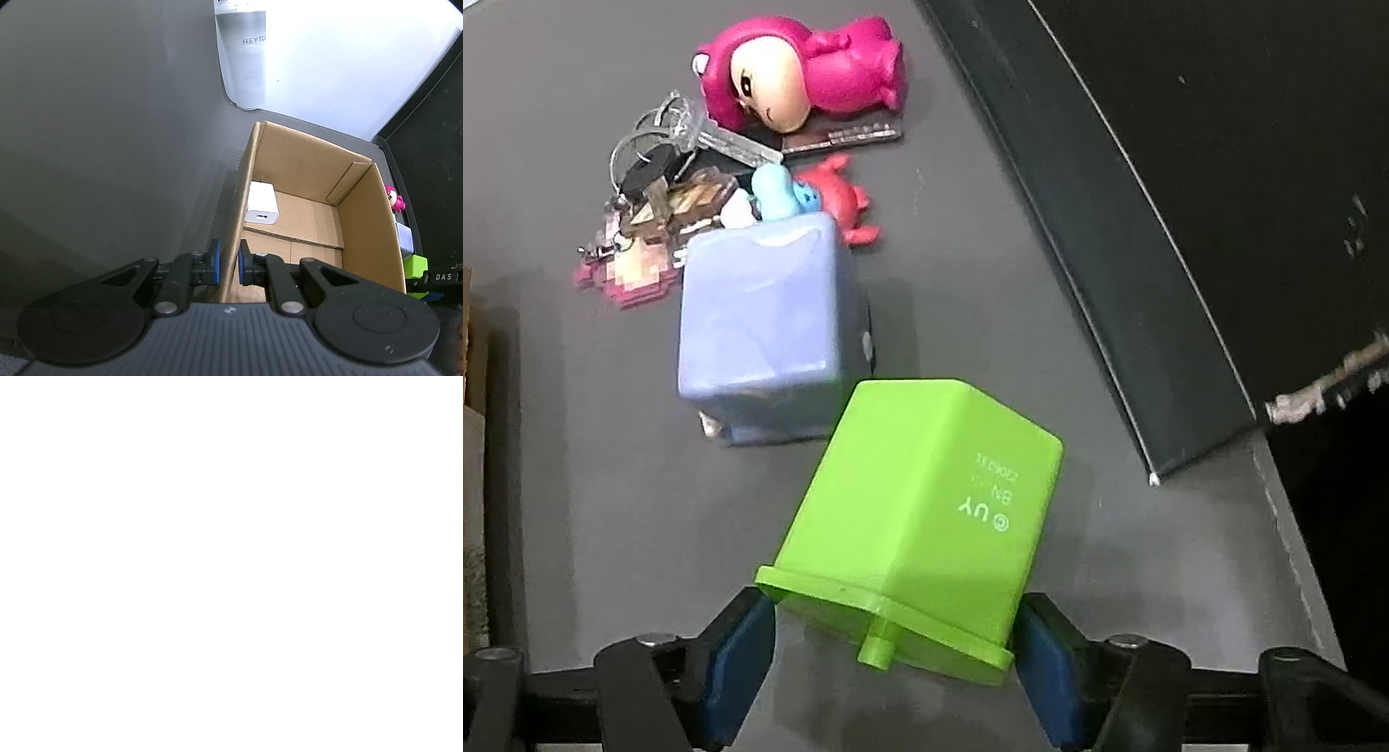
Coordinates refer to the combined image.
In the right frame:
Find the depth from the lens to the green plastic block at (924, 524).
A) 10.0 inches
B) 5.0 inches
B)
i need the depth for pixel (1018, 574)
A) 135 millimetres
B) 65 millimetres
A)
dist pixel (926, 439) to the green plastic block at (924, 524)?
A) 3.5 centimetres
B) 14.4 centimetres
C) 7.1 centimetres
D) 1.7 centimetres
D)
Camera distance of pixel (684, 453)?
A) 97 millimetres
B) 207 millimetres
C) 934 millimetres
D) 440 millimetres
B)
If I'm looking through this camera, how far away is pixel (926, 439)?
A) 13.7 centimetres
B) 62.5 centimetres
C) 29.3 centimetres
A)
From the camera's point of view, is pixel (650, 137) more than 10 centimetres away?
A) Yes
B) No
A)
